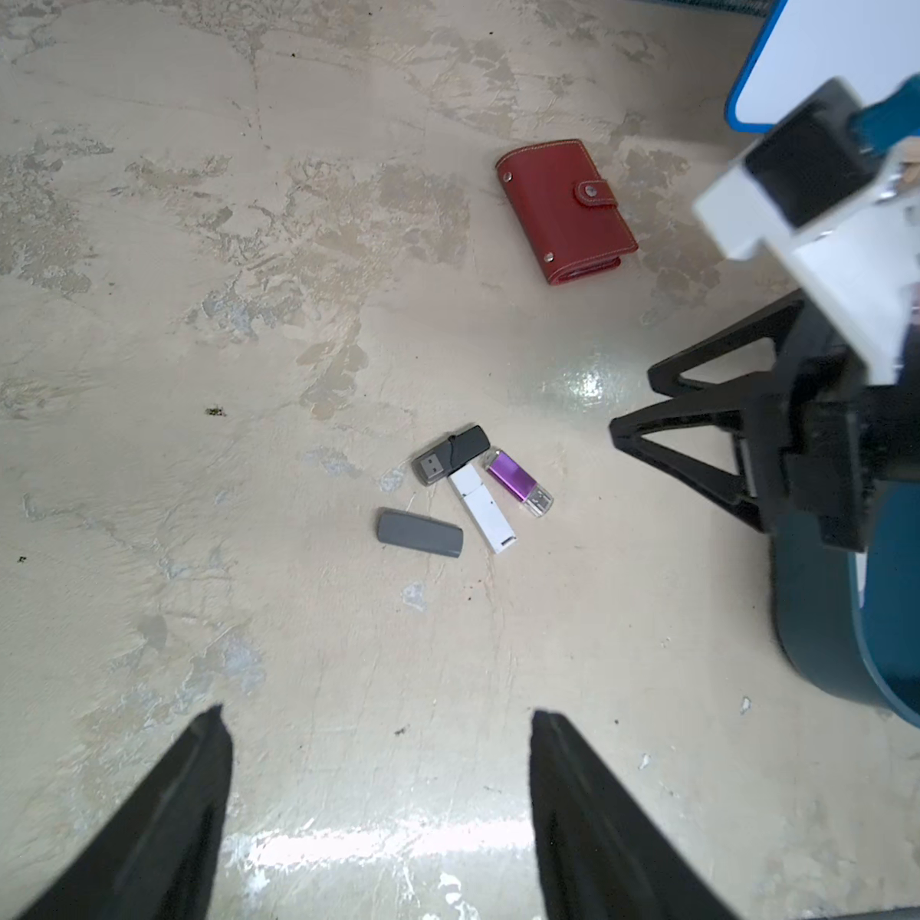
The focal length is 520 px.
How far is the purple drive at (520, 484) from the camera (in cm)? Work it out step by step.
True size ≈ 5.1 cm
Endpoints: (490, 455), (547, 510)
Size in the image = √((547 - 490)² + (510 - 455)²) = 79 px
Distance from the camera = focal length × true size / size in the image = 520 × 5.1 / 79 = 33.6 cm
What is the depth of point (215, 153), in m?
0.386
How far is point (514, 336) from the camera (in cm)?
38.0
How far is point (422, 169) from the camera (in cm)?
41.1
